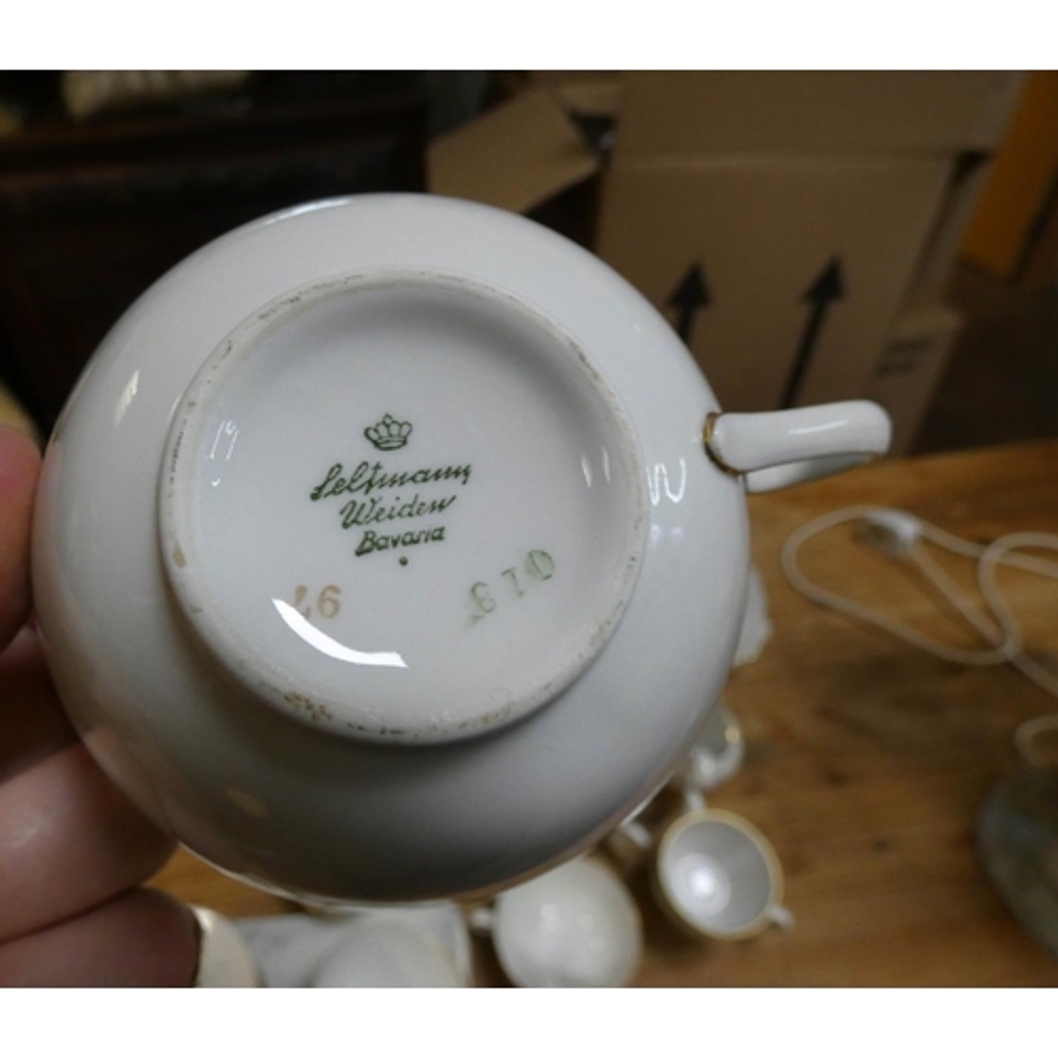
**Question:** I'd like the distance from the camera to the cardboard box at 813,113.
**Answer:** 116.6 cm

**Question:** I'd like the distance from the camera to the cup rim at 760,847.
**Answer:** 94.0 cm

**Question:** I'd like the distance from the camera to point 819,506.
**Answer:** 114.0 cm

**Question:** I'd like the distance from the camera to point 144,130.
**Answer:** 111.5 cm

**Question:** I'd like the distance from the camera to point 737,866.
**Answer:** 95.4 cm

**Question:** I'd like the distance from the camera to point 405,293.
**Answer:** 62.3 cm

**Question:** Roughly how far is the cup rim at 760,847 from the cardboard box at 813,113 in the actual scene?
**Answer:** 60.4 cm

